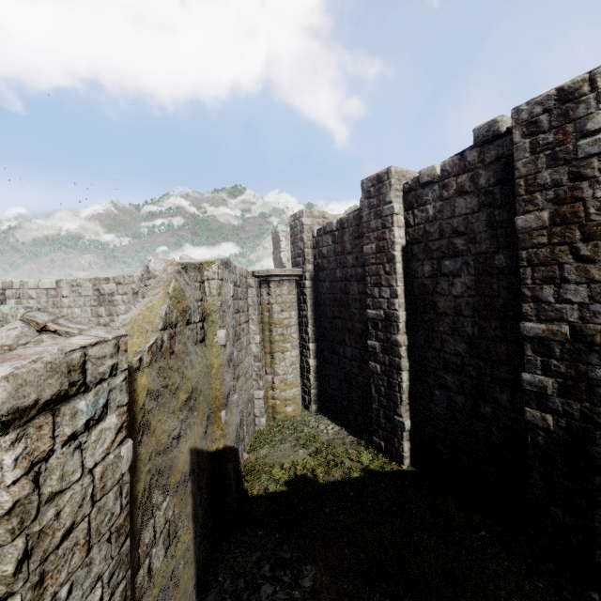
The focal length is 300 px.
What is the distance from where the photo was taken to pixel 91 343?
261cm

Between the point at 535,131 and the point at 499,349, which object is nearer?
the point at 535,131

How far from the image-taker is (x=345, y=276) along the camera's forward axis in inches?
431

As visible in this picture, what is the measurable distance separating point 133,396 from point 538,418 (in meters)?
6.76

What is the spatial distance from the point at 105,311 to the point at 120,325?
9227 millimetres

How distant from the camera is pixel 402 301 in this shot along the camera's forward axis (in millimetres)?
8359

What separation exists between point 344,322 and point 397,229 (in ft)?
13.4

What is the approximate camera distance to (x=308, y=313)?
12.6 metres

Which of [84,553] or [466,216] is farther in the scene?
[466,216]

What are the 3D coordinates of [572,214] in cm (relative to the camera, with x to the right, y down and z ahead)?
(452, -143, 499)

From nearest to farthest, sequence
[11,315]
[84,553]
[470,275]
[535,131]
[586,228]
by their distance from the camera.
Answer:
[84,553] → [11,315] → [586,228] → [535,131] → [470,275]

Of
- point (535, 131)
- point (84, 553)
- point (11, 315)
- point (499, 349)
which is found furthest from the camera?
point (499, 349)

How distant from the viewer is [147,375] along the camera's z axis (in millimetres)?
4000

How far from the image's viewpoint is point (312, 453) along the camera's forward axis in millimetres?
9445

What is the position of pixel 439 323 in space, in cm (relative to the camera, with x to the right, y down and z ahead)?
(355, 59, 769)

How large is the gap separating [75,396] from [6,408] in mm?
579

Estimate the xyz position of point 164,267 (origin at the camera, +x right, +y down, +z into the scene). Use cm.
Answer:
(-228, -56, 505)

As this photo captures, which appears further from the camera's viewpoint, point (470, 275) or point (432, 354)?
point (432, 354)

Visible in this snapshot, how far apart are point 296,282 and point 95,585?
1116 cm

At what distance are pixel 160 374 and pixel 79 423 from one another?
1988mm

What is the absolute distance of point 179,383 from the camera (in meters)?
4.96

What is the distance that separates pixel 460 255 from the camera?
7102 millimetres

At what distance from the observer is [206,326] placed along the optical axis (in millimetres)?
6438
